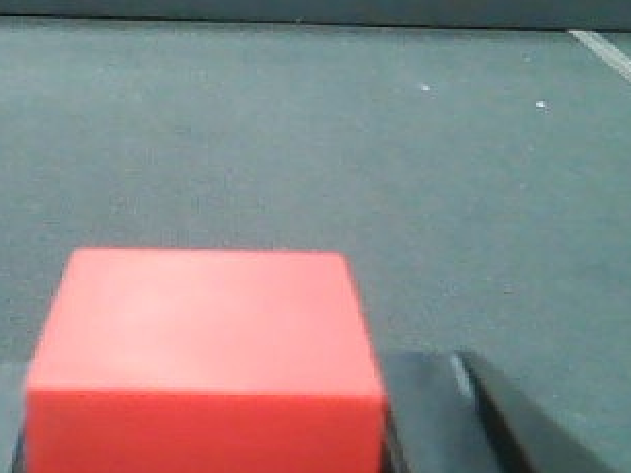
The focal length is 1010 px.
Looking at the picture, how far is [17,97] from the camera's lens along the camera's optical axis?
78.6 cm

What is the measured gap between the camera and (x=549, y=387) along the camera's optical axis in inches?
20.42

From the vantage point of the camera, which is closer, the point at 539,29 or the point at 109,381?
the point at 109,381

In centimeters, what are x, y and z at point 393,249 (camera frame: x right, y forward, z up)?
(4.6, 62.4, -0.7)

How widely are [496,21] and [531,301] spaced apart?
50.0 centimetres

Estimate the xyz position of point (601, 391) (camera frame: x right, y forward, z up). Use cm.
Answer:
(13.6, 52.2, -7.3)

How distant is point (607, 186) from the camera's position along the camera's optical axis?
28.64 inches

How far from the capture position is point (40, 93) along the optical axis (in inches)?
31.41

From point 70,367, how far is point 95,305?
0.44 inches

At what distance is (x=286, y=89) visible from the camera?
84.6 cm

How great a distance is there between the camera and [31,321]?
52.3cm

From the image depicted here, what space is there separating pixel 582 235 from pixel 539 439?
23.02 inches

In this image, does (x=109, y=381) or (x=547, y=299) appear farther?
(x=547, y=299)

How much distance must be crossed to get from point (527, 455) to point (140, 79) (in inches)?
30.78

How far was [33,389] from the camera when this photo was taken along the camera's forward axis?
0.088 meters

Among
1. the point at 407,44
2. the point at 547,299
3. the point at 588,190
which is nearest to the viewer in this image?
the point at 547,299

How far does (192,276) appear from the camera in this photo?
0.354ft
